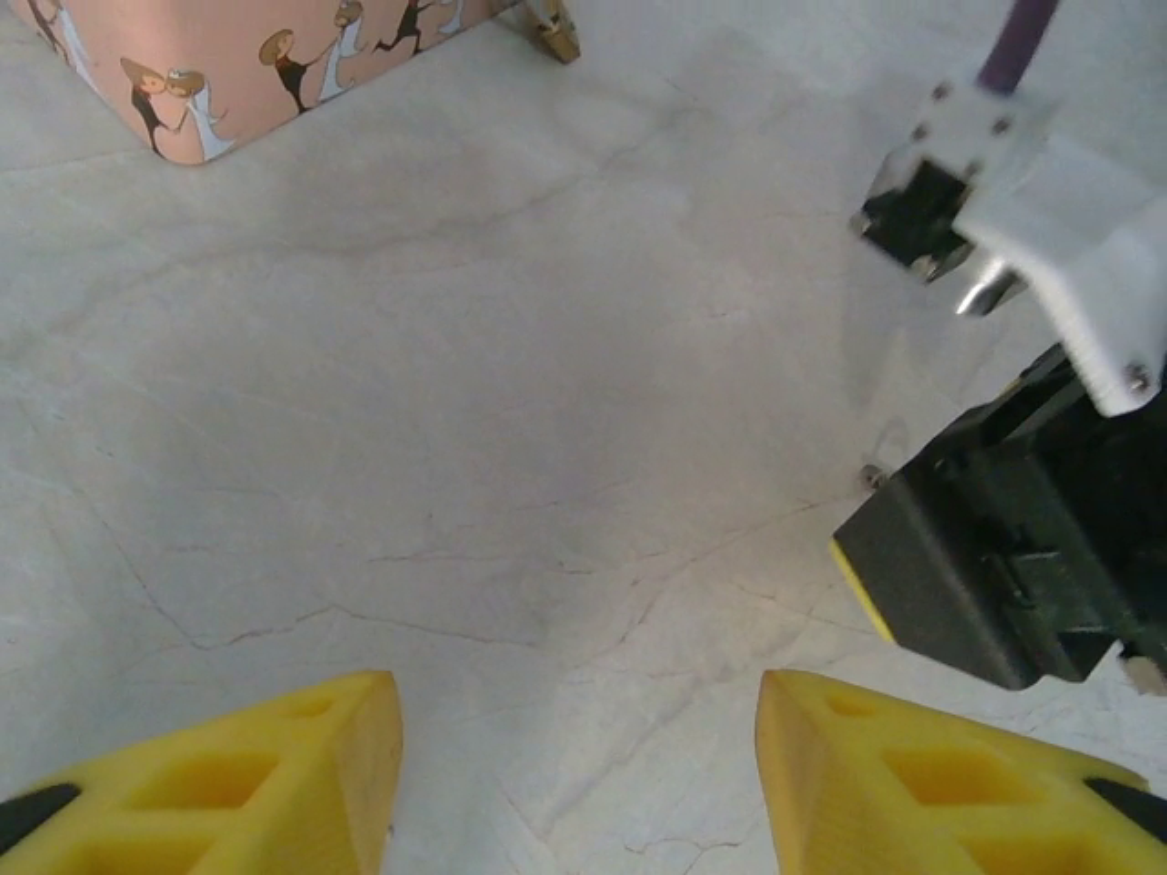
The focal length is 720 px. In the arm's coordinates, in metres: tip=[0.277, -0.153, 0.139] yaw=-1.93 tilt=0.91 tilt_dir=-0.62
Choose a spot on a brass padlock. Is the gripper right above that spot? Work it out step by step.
Brass padlock: at (555, 26)
Where the gripper would land: (440, 733)
Offset right in the image: about 0.022 m
Offset up in the image: about 0.253 m
Image right, in the arm's axes = (cos(yaw), sin(yaw)) = (cos(-1.93), sin(-1.93)) = (-0.352, -0.936)
Image up, in the arm's axes = (-sin(yaw), cos(yaw)) = (0.936, -0.352)
Move = offset right * image right + offset up * image up = 0.022 * (-0.352, -0.936) + 0.253 * (0.936, -0.352) = (0.229, -0.110) m
Target = tip + move = (0.277, -0.153) + (0.229, -0.110) = (0.506, -0.263) m
Distance to move = sqrt(0.229^2 + (-0.110)^2) = 0.254 m
Lined up (within 0.02 m)? 0.254 >= 0.02, so no
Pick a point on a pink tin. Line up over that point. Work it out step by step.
Pink tin: at (237, 64)
Where the gripper would land: (440, 733)
Offset right in the image: about -0.080 m
Offset up in the image: about 0.184 m
Image right, in the arm's axes = (cos(yaw), sin(yaw)) = (cos(-1.93), sin(-1.93)) = (-0.352, -0.936)
Image up, in the arm's axes = (-sin(yaw), cos(yaw)) = (0.936, -0.352)
Move = offset right * image right + offset up * image up = -0.080 * (-0.352, -0.936) + 0.184 * (0.936, -0.352) = (0.200, 0.010) m
Target = tip + move = (0.277, -0.153) + (0.200, 0.010) = (0.477, -0.143) m
Distance to move = sqrt(0.200^2 + 0.010^2) = 0.200 m
Lined up already (within 0.02 m)? 0.200 >= 0.02, so no
